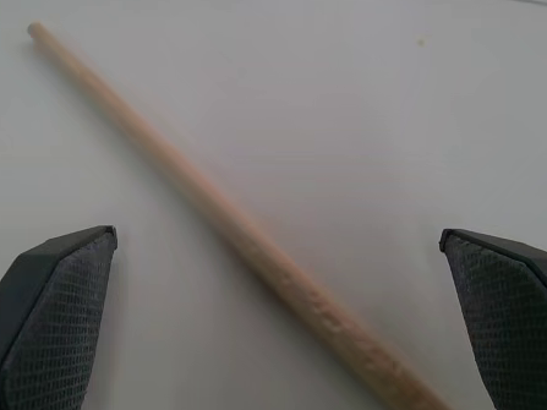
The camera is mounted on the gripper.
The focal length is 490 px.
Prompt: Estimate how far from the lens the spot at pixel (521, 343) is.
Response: Its depth is about 7.6 centimeters.

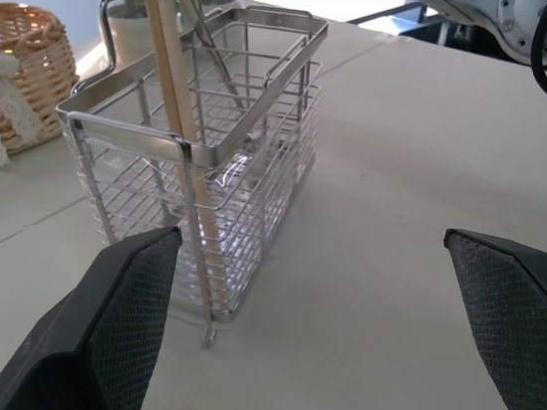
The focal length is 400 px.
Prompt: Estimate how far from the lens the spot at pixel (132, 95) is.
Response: Its depth is about 24.3 centimeters.

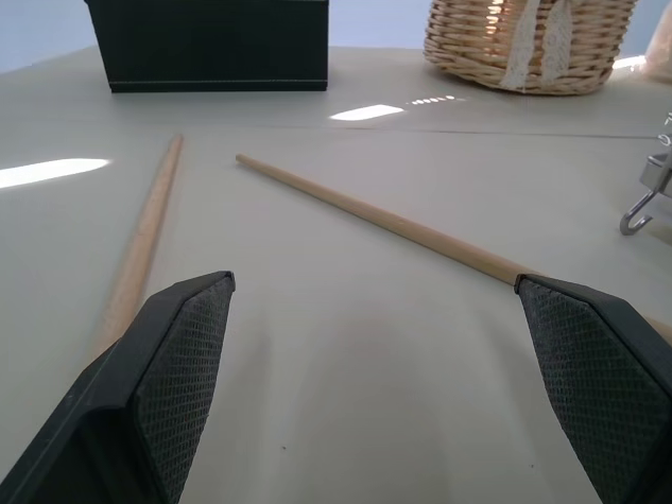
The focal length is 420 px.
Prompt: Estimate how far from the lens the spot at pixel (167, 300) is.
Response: Its depth is about 7.5 centimeters.

